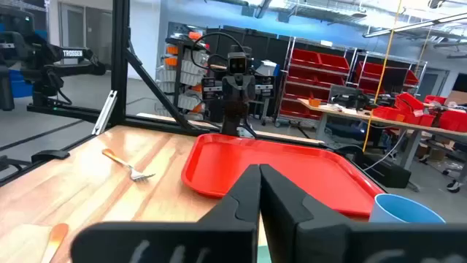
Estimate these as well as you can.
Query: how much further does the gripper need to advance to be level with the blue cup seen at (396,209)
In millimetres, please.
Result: 183 millimetres
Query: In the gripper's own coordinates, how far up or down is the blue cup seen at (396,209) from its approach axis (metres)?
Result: down: 0.165 metres
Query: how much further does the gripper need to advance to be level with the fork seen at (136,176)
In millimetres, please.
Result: 301 millimetres
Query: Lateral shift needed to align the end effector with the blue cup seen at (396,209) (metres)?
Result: right: 0.224 metres
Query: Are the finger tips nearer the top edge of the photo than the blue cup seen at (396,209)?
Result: yes
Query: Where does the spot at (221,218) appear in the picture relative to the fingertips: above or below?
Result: below
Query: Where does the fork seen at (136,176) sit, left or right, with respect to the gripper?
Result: left
